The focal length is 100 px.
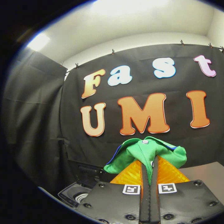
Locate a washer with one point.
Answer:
(78, 193)

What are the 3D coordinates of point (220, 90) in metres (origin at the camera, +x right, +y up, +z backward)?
(0.810, 0.212, -0.412)

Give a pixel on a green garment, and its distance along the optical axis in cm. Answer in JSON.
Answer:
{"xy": [146, 152], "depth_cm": 12.2}

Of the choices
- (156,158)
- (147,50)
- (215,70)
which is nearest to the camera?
(156,158)

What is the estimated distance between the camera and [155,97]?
0.678 meters

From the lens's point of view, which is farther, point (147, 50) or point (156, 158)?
point (147, 50)

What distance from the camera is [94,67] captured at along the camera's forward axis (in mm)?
1158

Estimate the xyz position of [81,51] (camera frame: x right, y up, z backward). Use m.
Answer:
(-1.042, 1.789, -2.143)

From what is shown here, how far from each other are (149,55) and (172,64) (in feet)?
0.945

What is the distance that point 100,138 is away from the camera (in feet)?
2.798

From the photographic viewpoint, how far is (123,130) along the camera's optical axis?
74.9cm

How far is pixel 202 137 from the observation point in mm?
450

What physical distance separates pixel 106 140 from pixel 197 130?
711 mm

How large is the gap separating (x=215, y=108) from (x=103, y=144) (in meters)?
0.957

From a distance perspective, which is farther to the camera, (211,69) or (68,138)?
(68,138)

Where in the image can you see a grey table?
(218, 180)

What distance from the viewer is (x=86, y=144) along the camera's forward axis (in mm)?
941

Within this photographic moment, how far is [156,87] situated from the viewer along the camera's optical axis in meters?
0.696

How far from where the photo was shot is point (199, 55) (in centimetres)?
54.4

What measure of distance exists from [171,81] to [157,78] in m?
0.118
